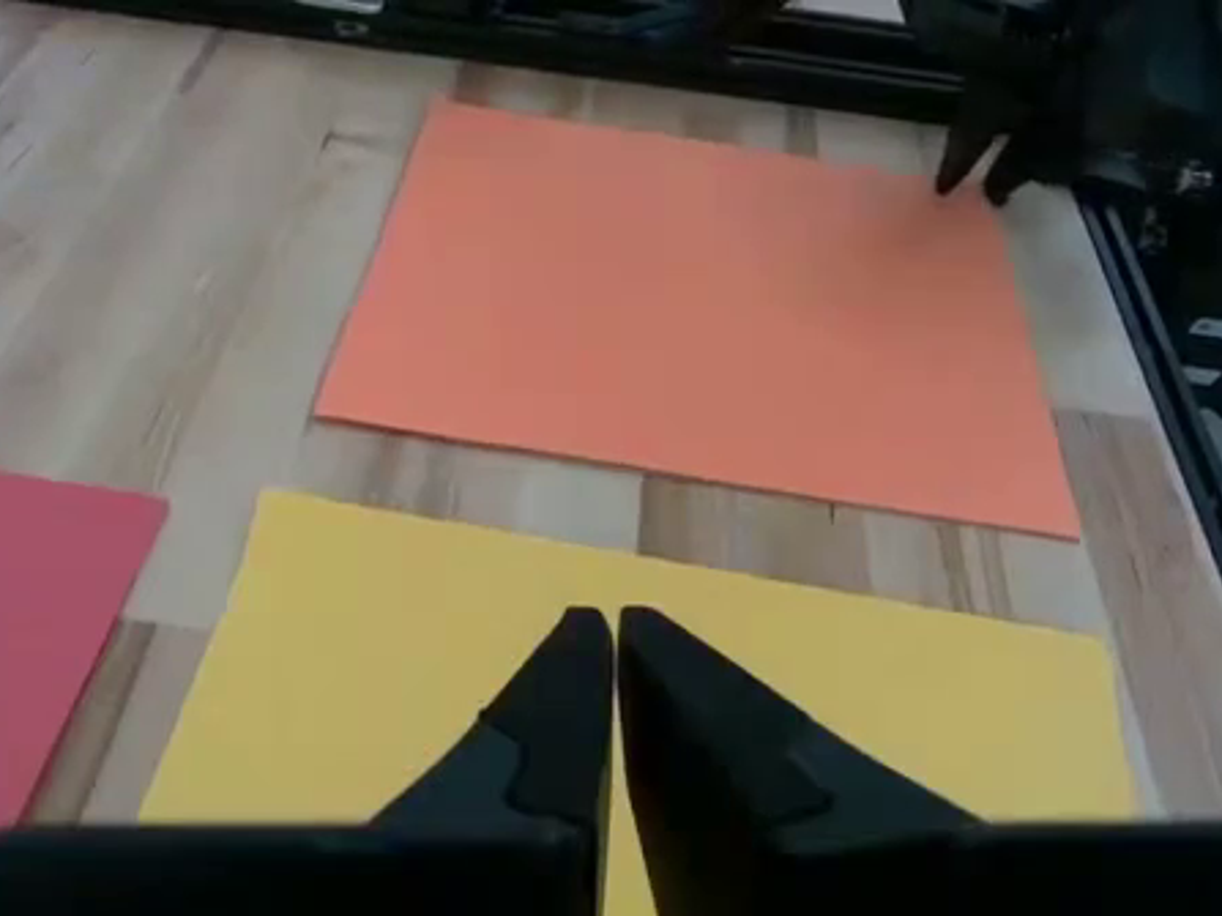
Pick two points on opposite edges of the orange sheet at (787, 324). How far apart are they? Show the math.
Physical size ≈ 30.7 cm
Opposite edges: (375, 257), (1033, 364)
Apparent size = √((1033 − 375)² + (364 − 257)²) = 667 px
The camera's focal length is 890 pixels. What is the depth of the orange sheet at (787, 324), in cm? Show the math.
Depth = focal length × physical size / apparent size = 890 × 30.7 / 667 = 41.0 cm
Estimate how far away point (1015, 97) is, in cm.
41.2
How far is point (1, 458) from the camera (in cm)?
33.1
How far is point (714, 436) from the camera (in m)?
0.363
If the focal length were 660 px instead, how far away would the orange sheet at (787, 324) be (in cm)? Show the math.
Depth = focal length × physical size / apparent size = 660 × 30.7 / 667 = 30.4 cm
